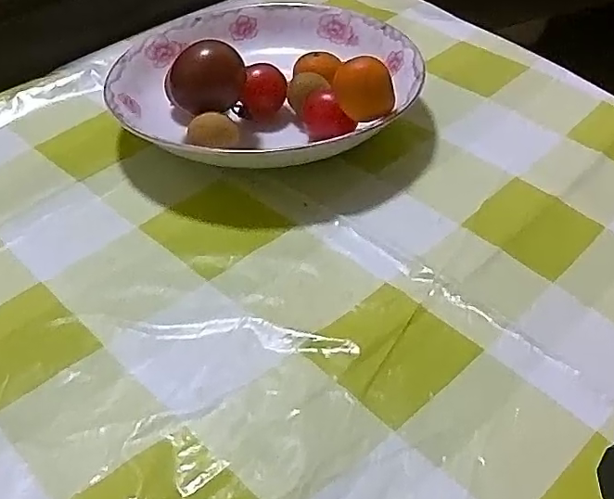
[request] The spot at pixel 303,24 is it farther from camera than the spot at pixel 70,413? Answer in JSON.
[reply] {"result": true}
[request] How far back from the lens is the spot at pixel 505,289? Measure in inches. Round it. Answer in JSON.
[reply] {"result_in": 12}
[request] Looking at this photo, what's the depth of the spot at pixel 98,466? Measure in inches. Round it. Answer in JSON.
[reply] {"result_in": 9}
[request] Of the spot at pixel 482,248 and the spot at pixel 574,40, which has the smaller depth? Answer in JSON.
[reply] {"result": "spot at pixel 482,248"}
